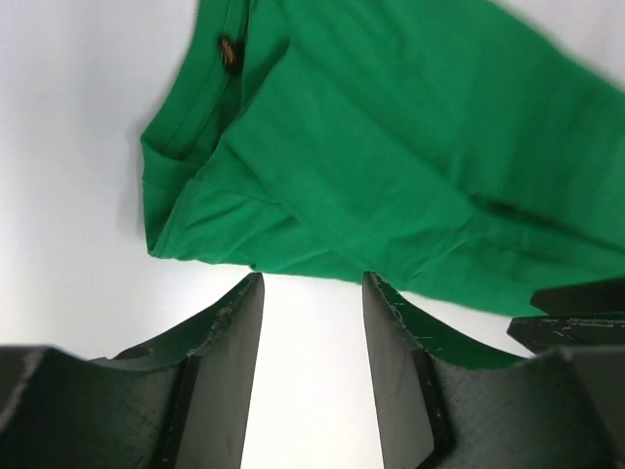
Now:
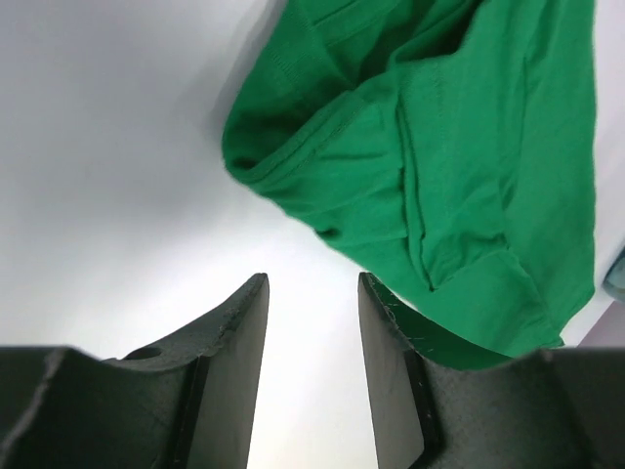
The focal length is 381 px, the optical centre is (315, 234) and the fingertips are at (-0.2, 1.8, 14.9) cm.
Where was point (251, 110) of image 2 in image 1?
[150, 213]
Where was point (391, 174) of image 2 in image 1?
[270, 210]
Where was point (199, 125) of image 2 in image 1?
[132, 233]
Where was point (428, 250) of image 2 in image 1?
[376, 254]
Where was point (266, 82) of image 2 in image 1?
[147, 195]
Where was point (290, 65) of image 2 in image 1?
[155, 179]
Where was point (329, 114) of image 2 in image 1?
[180, 199]
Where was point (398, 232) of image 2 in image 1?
[321, 247]
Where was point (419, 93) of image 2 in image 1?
[245, 149]
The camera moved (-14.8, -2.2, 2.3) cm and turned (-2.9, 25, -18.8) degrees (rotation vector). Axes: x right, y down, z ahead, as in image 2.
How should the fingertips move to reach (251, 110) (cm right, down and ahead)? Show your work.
Match in image 1: (150, 213)
Lens distortion: small
With the camera's turn undone = (150, 213) rotated by (2.9, -25, 18.8) degrees = (-84, 76)
Parallax in x = -84 − 251 = -335 px
Pixels from centre = -84 − 315 = -399 px
Depth = (focal length × move right − pixels from centre × move ahead) ÷ parallax = (381 × (-14.8) − (-399) × 2.3) ÷ (-335) = (-5638.8 − (-917.7)) ÷ (-335) = -4721.1 ÷ (-335) = 14.1 cm
Right of the camera = (x − centre x) × depth ÷ focal length = (251 − 315) × 14.1 ÷ 381 = -2.4 cm
Down from the camera = (y − centre y) × depth ÷ focal length = (110 − 234) × 14.1 ÷ 381 = -4.6 cm
Offset = (right, down, depth) − fingertips = (-2.4, -4.6, 14.1) − (-0.2, 1.8, 14.9) = (-2.2, -6.4, -0.8) cm
Between the fingers? no
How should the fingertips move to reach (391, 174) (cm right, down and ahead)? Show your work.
Match in image 1: (270, 210)
Lens distortion: small
With the camera's turn undone = (270, 210) rotated by (2.9, -25, 18.8) degrees = (98, 139)
Parallax in x = 98 − 391 = -293 px
Pixels from centre = 98 − 315 = -217 px
Depth = (focal length × move right − pixels from centre × move ahead) ÷ parallax = (381 × (-14.8) − (-217) × 2.3) ÷ (-293) = (-5638.8 − (-499.1)) ÷ (-293) = -5139.7 ÷ (-293) = 17.5 cm
Right of the camera = (x − centre x) × depth ÷ focal length = (391 − 315) × 17.5 ÷ 381 = 3.5 cm
Down from the camera = (y − centre y) × depth ÷ focal length = (174 − 234) × 17.5 ÷ 381 = -2.8 cm
Offset = (right, down, depth) − fingertips = (3.5, -2.8, 17.5) − (-0.2, 1.8, 14.9) = (3.7, -4.6, 2.6) cm
Between the fingers? no
